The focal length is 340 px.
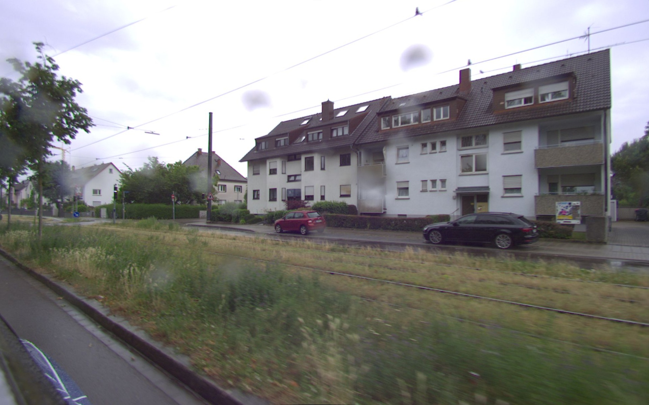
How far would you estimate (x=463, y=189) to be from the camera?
23.7 meters

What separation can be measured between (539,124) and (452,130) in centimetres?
509

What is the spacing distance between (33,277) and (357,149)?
80.8 feet

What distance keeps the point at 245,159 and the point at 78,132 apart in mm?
26812

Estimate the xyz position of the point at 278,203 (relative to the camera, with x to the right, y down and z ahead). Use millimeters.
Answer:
(-4292, 193, 34887)

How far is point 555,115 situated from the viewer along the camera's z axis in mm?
19498

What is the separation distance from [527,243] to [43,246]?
16588 millimetres

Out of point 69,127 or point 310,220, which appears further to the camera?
point 310,220

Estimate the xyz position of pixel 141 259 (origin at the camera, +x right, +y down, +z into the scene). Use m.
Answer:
(-4.60, 1.46, 8.72)

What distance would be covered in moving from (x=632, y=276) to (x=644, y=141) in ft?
146

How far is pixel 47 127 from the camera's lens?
11.0 meters

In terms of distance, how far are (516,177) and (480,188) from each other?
2.32m

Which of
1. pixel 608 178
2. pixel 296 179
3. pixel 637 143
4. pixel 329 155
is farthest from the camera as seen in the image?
pixel 637 143

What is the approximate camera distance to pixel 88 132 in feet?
40.1

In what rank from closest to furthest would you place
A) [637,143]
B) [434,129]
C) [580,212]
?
[580,212]
[434,129]
[637,143]

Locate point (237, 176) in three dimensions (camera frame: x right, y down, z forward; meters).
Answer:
(-16.95, -5.10, 69.49)

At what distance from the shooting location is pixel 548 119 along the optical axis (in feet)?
66.7

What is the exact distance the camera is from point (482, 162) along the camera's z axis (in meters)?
22.9

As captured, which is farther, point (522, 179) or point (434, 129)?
point (434, 129)

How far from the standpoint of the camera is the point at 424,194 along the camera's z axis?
25.4 meters

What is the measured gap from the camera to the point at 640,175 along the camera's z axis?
36.6 metres

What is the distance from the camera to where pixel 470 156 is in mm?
23746

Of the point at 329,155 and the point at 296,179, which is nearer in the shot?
the point at 329,155
